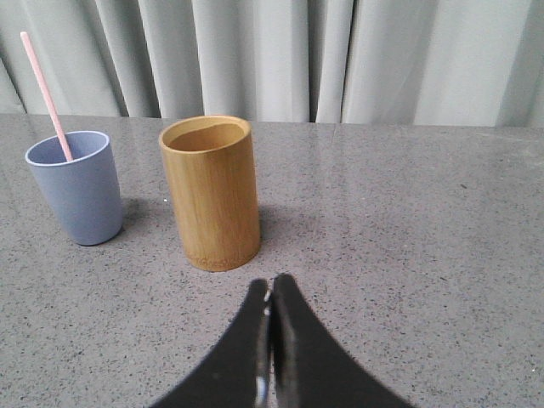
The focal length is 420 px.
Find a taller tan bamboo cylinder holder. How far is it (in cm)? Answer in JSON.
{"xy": [197, 152], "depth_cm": 33.2}
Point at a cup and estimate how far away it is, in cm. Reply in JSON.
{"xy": [80, 189], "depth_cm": 39.9}
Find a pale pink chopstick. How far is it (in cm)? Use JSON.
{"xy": [29, 48], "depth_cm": 40.2}
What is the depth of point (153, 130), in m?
0.71
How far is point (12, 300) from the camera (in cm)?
38.5
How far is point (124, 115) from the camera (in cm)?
79.1
